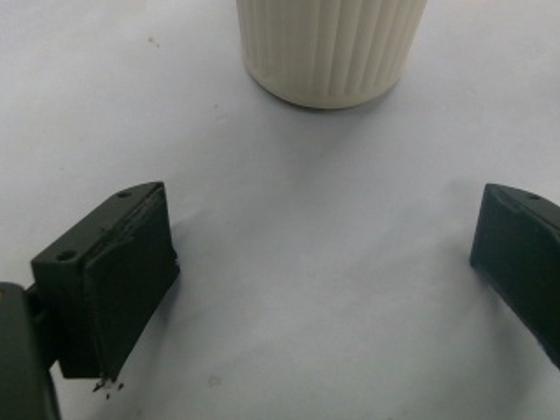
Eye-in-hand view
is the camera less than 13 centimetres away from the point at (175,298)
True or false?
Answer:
True
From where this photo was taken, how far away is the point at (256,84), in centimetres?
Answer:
12.8 centimetres
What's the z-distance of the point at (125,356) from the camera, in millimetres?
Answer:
72 millimetres
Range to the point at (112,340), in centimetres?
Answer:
6.8 centimetres
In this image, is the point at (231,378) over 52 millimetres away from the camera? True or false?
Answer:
True
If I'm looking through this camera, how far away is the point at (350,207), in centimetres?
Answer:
10.9 centimetres
